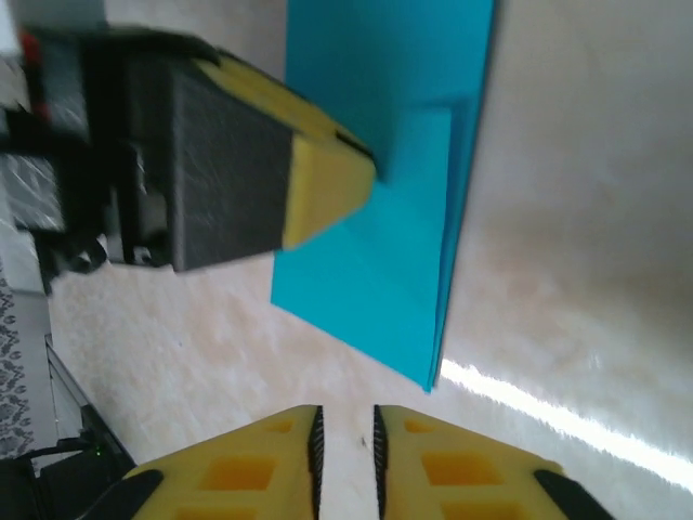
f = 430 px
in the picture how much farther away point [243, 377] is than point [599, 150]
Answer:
5.7 inches.
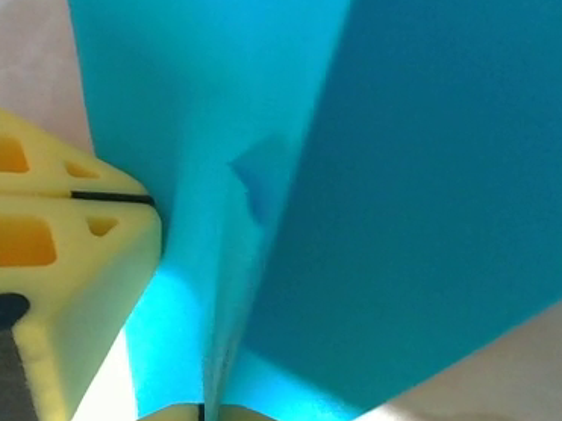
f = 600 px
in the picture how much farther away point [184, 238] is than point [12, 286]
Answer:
1.3 inches.
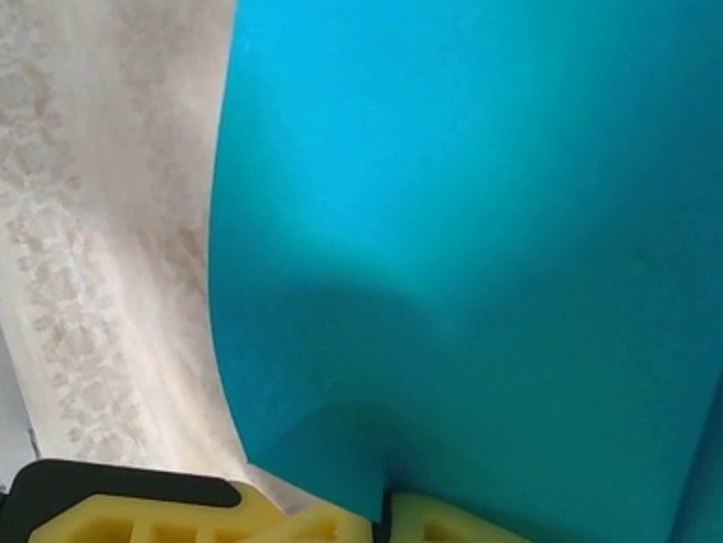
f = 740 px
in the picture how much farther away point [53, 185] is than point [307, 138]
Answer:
8.1 inches.
